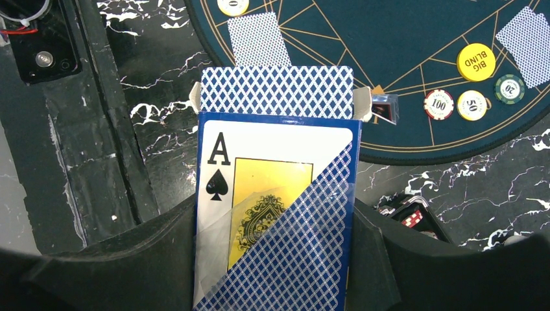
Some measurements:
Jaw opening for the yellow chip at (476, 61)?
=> Maybe 2.0 in.
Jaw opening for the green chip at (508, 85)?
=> Maybe 1.6 in.
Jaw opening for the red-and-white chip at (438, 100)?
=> Maybe 1.6 in.
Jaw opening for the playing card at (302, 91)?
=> Maybe 0.8 in.
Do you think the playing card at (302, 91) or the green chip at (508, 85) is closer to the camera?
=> That would be the playing card.
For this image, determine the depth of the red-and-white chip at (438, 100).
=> 14.4 in or so.
